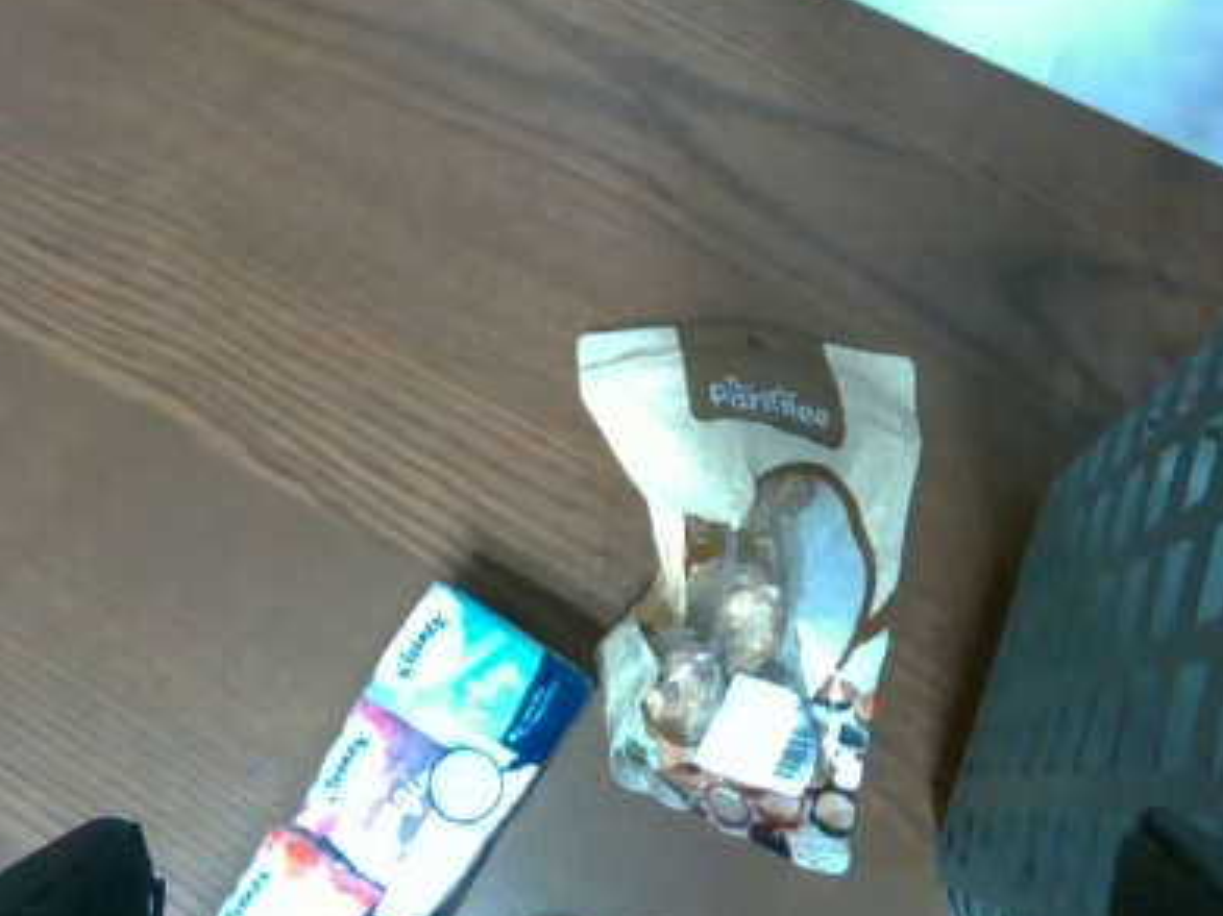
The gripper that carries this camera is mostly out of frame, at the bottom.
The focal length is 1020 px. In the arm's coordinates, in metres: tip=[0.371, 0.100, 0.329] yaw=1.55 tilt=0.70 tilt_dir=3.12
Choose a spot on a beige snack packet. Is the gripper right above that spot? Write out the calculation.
Beige snack packet: at (752, 414)
Spot straight below the gripper: (552, 798)
Error right in the picture ≈ 0.079 m
Error up in the picture ≈ 0.152 m
Picture right, in the arm's axes = (cos(yaw), sin(yaw)) = (cos(1.55), sin(1.55)) = (0.021, 1.000)
Picture up, in the arm's axes = (-sin(yaw), cos(yaw)) = (-1.000, 0.021)
Move = error right × picture right + error up × picture up = 0.079 × (0.021, 1.000) + 0.152 × (-1.000, 0.021) = (-0.150, 0.082) m
New position = tip + move = (0.371, 0.100) + (-0.150, 0.082) = (0.221, 0.182) m
Length of the move = √((-0.150)² + 0.082²) = 0.171 m
Lined up (within 0.02 m)? 0.171 ≥ 0.02, so no
